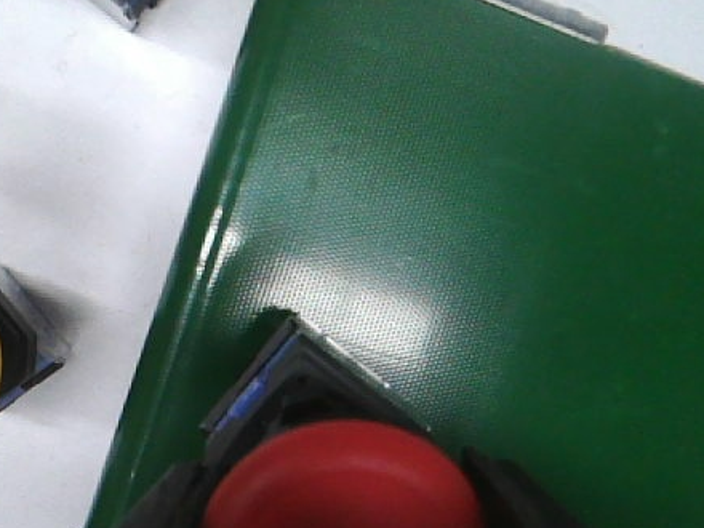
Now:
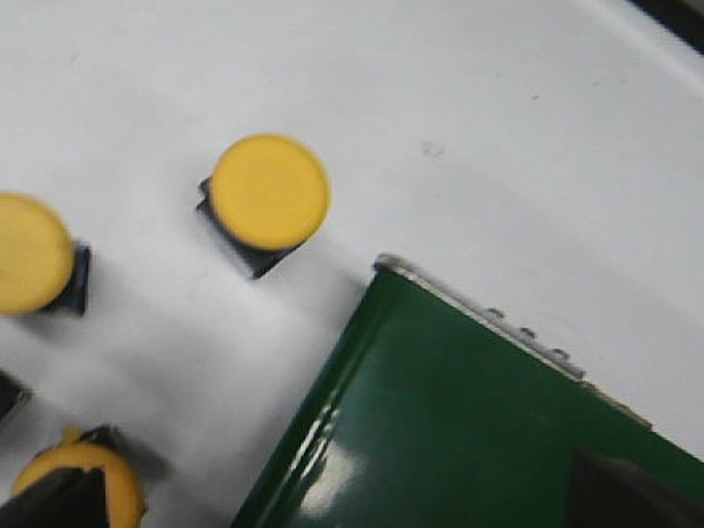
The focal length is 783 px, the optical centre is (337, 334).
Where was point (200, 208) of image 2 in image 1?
out of view
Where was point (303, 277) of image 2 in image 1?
[208, 14]
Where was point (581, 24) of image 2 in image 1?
out of view
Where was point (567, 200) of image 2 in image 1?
out of view
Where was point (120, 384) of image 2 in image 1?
out of view
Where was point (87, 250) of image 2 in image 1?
out of view
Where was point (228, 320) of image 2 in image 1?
[119, 95]
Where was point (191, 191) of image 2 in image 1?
out of view
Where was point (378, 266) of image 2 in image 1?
out of view
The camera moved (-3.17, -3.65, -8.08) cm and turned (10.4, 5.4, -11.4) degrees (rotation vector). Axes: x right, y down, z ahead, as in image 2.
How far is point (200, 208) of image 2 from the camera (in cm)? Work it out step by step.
Match in image 1: out of view, so can't triangulate
Depth by eye ~ 29.7 cm
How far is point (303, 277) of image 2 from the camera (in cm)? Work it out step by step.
Match in image 1: (208, 14)
Lens distortion: small
Without the rotation = (208, 14) rotated by (-10.4, -5.4, 11.4) degrees = (191, 141)
Shift in y = 141 - 277 = -136 px
Pixels from centre = 141 - 334 = -193 px
Depth = (focal length * move down - pixels from centre * move ahead) / shift = (783 * (-3.65) - (-193) * (-8.08)) / (-136) = (-2857.95 - 1559.44) / (-136) = -4417.39 / (-136) = 32.5 cm
